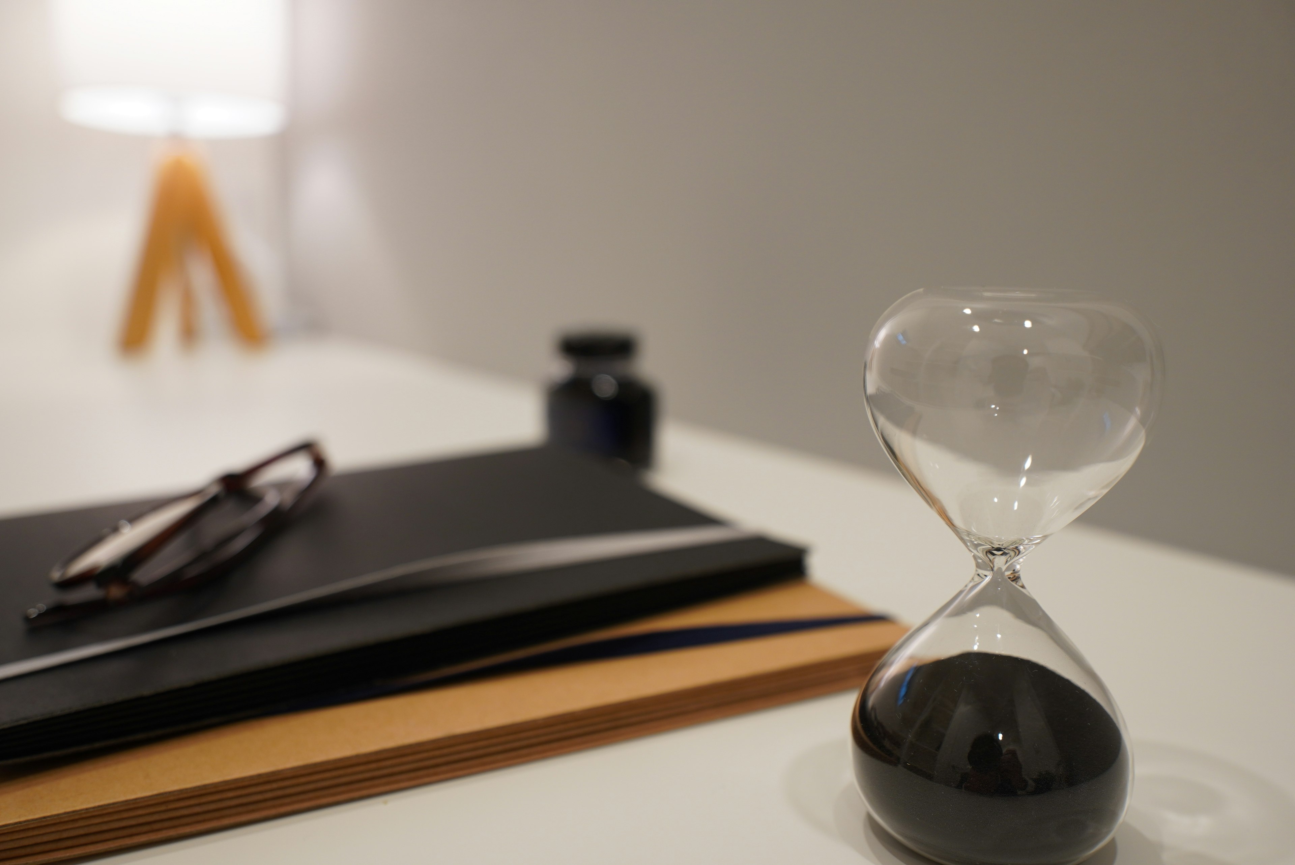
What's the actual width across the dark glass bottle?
2.2 in.
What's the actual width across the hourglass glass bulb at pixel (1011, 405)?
2.7 in.
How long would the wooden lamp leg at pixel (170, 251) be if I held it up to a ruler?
7.4 in.
